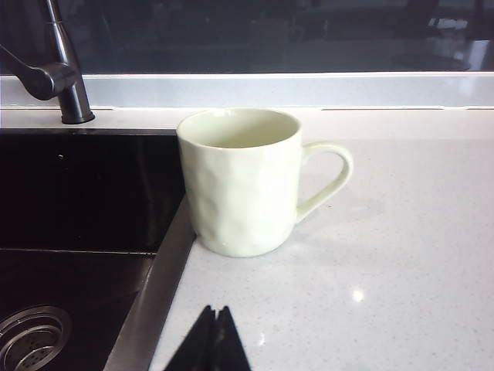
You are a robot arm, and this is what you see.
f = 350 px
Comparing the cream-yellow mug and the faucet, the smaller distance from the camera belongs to the cream-yellow mug.
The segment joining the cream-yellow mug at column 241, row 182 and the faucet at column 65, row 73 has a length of forty-one centimetres.
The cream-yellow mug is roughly thirteen centimetres across.
